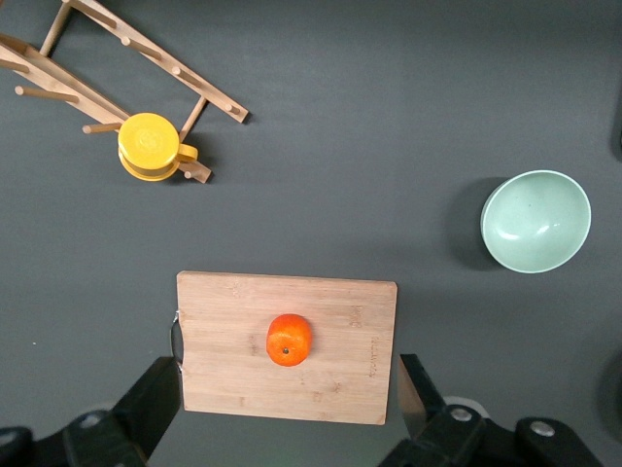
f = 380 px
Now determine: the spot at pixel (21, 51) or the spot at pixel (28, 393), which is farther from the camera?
The spot at pixel (28, 393).
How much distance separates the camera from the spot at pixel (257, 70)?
About 20.1 inches.
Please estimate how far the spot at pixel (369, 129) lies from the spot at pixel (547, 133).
About 9.4 inches.
